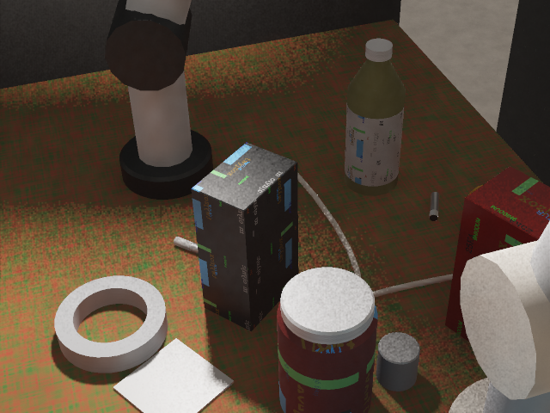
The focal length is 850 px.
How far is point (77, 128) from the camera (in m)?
1.17
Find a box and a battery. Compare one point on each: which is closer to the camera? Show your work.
Box: at (247, 233), depth ~ 79.3 cm
Battery: at (186, 244), depth ~ 96.9 cm
Comparison: 79.3 < 96.9
Answer: box
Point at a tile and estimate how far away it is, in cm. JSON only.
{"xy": [174, 382], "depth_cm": 82.6}
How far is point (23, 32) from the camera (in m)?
1.21
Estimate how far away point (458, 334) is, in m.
0.87
